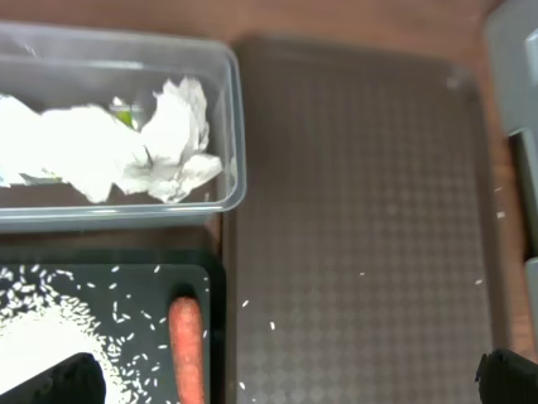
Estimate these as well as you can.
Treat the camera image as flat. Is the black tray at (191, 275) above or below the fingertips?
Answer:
Above.
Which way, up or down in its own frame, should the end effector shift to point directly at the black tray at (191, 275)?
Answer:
Down.
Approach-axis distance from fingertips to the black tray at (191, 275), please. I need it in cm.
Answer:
24.0 centimetres.
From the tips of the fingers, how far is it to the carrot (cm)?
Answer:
25.7 centimetres.
